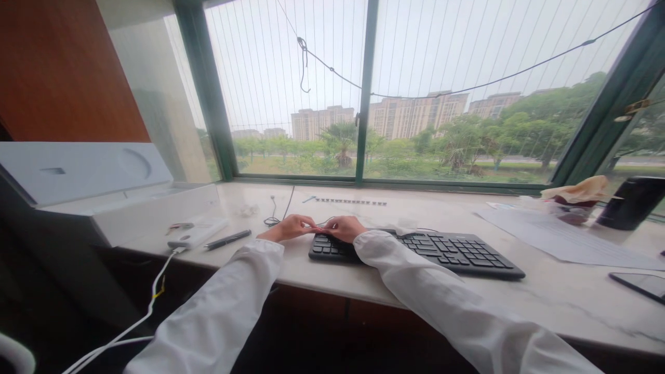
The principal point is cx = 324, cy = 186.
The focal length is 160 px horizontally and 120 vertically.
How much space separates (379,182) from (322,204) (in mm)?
415

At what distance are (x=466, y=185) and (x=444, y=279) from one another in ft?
2.850

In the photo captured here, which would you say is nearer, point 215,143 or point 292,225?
point 292,225

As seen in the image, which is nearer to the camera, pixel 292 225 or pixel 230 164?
pixel 292 225

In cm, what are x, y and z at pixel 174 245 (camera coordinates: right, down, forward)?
(-38.1, 19.9, 40.9)

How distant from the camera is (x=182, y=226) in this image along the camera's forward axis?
0.534 m

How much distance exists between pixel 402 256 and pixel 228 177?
4.238 feet

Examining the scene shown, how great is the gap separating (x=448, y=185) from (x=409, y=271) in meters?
0.848

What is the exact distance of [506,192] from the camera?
81.9 cm

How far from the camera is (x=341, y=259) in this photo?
355 mm

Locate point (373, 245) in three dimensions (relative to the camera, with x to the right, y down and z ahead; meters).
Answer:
(0.099, 0.155, 0.318)

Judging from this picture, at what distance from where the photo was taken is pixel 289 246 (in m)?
0.432

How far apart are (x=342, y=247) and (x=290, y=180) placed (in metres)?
0.875

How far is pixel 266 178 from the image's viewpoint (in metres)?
1.185

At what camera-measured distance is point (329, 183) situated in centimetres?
109.0

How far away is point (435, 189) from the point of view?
35.52 inches

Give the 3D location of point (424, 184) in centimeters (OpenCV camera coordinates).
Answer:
(56.0, -1.1, 89.5)

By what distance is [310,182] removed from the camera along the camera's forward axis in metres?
1.150

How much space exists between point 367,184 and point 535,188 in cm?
78.7

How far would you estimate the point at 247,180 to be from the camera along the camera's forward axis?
48.37 inches
